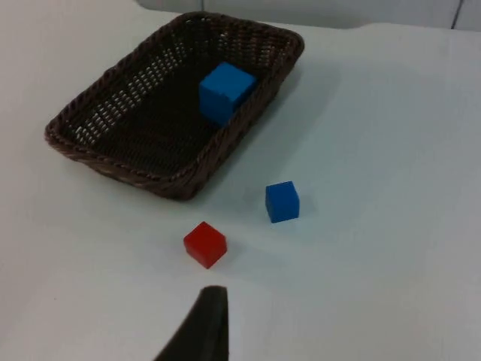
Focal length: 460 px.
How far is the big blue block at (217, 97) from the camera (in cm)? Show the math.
Actual size ≈ 6.9 cm
Edge pixels: (204, 115), (239, 69)
Apparent size = √((239 - 204)² + (115 - 69)²) = 58 px
Depth = focal length × actual size / apparent size = 460 × 6.9 / 58 = 54.7 cm
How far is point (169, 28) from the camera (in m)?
0.608
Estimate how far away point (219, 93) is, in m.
0.518
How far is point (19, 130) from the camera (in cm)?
59.8
